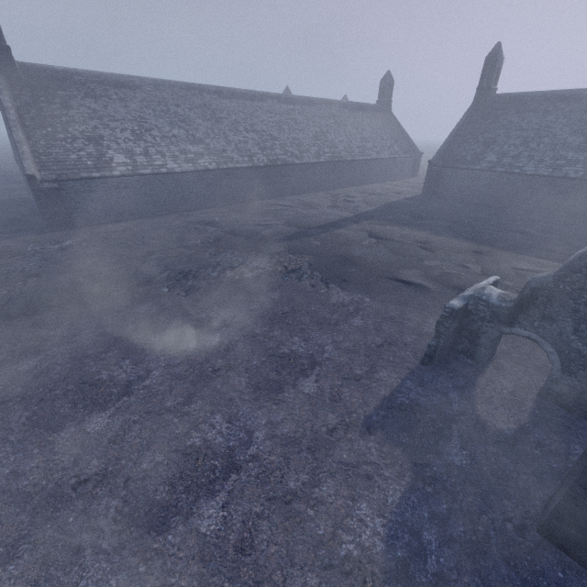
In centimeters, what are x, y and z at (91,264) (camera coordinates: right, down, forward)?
(-933, -133, 1355)

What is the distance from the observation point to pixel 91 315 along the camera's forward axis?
990 cm

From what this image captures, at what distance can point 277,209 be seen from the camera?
23.7 m

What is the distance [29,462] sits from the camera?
5.51 metres

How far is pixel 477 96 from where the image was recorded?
1159 inches

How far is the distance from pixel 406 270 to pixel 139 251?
13.3 metres

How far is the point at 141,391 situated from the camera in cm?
706

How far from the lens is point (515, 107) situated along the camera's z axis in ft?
89.4

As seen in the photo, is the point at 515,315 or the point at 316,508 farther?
the point at 515,315

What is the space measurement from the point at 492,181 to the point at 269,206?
19974mm

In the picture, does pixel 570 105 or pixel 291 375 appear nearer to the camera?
pixel 291 375

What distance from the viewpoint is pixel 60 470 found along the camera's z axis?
212 inches

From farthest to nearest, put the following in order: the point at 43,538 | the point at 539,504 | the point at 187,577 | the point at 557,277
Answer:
1. the point at 557,277
2. the point at 539,504
3. the point at 43,538
4. the point at 187,577

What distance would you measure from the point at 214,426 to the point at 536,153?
31.8 m

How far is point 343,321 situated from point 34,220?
2231 centimetres

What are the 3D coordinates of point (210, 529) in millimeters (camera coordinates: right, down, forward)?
(-1311, 3731, 4637)

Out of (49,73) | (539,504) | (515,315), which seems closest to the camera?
(539,504)

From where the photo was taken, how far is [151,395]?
6.95 m

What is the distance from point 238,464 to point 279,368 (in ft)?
8.79

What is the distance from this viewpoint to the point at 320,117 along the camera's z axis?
3359 centimetres

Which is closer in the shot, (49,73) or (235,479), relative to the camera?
(235,479)

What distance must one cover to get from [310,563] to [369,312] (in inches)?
287

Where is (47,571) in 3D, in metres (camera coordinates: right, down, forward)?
(-3.49, 3.95, 4.16)
